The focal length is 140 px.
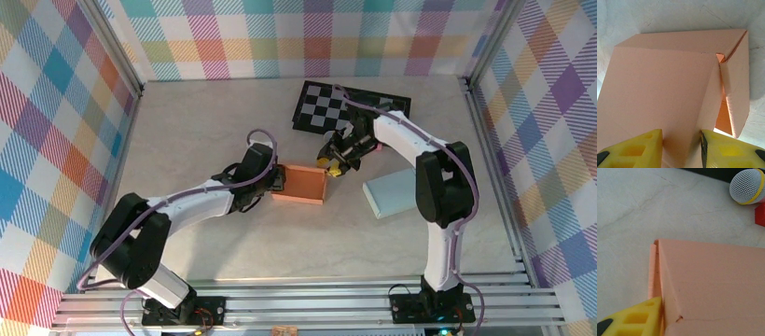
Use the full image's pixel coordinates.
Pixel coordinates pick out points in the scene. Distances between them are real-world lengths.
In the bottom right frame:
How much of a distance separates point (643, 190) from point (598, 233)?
88 millimetres

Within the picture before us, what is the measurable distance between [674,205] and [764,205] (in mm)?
151

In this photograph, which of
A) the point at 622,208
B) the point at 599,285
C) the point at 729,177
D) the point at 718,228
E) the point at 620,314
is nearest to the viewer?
the point at 620,314

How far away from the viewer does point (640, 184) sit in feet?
0.649

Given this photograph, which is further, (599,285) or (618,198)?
(618,198)

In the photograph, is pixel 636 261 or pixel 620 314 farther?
pixel 636 261

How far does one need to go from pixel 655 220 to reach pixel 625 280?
0.089 m

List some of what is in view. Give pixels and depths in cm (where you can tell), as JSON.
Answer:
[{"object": "pink microphone", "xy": [752, 187], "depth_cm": 20.4}, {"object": "box", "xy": [721, 283]}]

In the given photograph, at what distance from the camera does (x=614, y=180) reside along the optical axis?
18.7 centimetres

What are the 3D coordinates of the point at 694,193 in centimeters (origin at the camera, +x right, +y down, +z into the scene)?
(2.1, -9.5, 22.2)

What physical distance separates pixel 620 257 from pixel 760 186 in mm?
217

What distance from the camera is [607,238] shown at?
0.163 m

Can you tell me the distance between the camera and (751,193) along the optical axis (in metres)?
0.208

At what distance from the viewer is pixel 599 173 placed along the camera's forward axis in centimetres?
18.3

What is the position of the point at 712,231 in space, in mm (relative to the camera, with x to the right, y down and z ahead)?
(47, -30, 211)

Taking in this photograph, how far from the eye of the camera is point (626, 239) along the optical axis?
169mm

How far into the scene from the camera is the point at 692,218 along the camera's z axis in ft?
0.680

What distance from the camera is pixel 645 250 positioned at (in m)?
0.173
